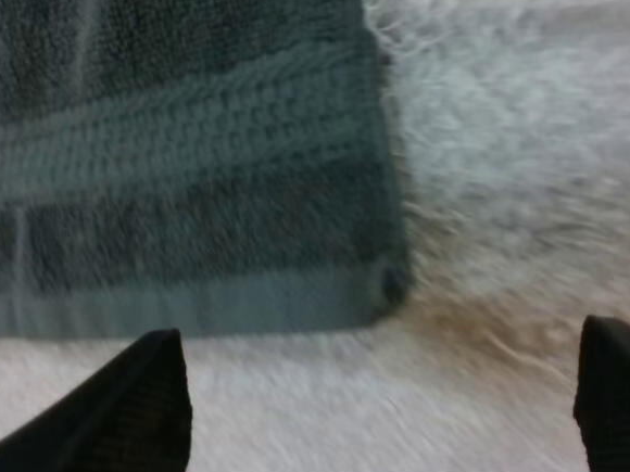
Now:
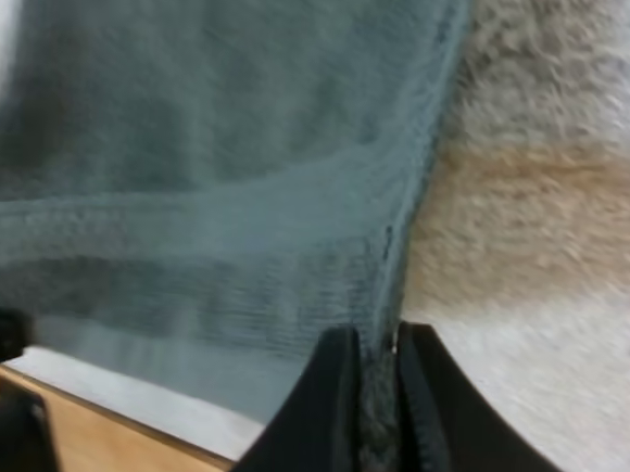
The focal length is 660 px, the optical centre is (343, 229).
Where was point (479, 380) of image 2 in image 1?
out of view
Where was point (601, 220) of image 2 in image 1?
[411, 373]
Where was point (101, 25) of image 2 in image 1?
out of view
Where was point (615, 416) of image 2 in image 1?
out of view
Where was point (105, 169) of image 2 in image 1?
out of view
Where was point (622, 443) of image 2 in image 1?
out of view
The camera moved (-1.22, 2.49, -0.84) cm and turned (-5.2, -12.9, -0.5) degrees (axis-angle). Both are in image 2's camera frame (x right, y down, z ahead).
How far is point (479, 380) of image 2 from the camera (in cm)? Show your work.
Same point in image 1: out of view, so can't triangulate
Depth by eye ≈ 21.2 cm
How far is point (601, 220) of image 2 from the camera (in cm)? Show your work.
Same point in image 1: (411, 373)
Lens distortion: small
With the camera's turn undone = (411, 373) rotated by (5.2, 12.9, 0.5) degrees = (564, 318)
Parallax in y = 318 - 220 = 98 px
Pixels from centre = 318 - 229 = 89 px
Depth = (focal length × move down - pixels from centre × move ahead) / parallax = (660 × 2.49 - 89 × (-0.84)) / 98 = (1643.4 - (-74.76)) / 98 = 1718.16 / 98 = 17.5 cm
